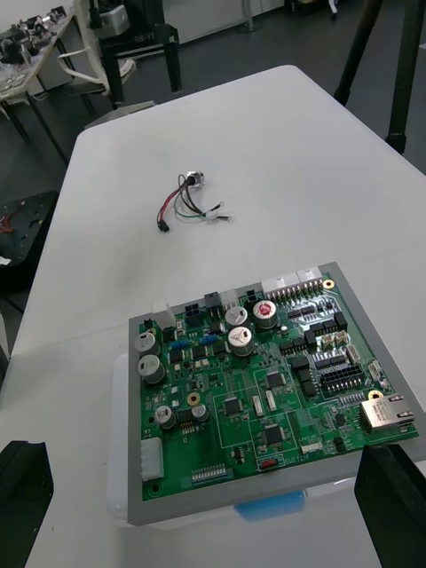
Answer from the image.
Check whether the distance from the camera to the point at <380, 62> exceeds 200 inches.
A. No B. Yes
A.
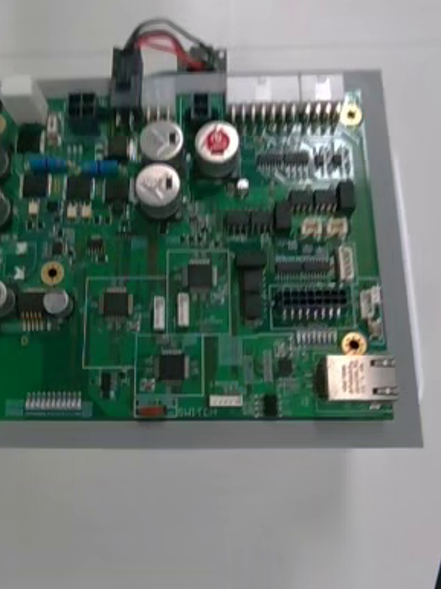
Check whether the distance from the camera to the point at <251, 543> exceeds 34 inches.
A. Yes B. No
B.
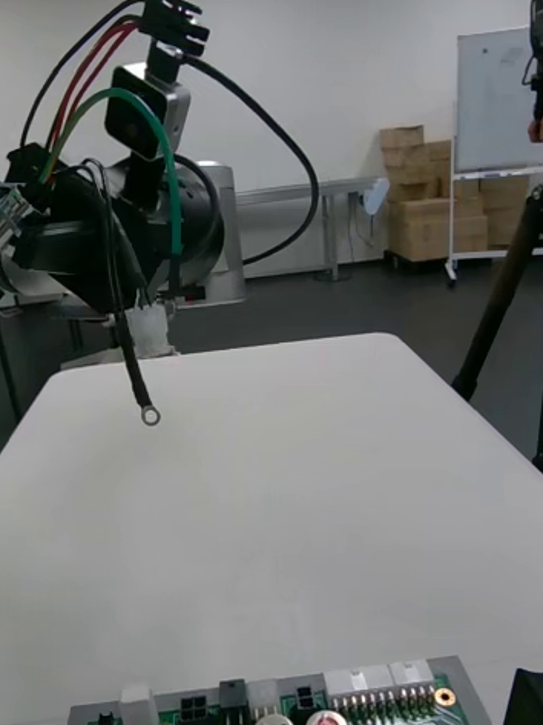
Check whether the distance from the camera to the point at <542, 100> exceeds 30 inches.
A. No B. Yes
B.
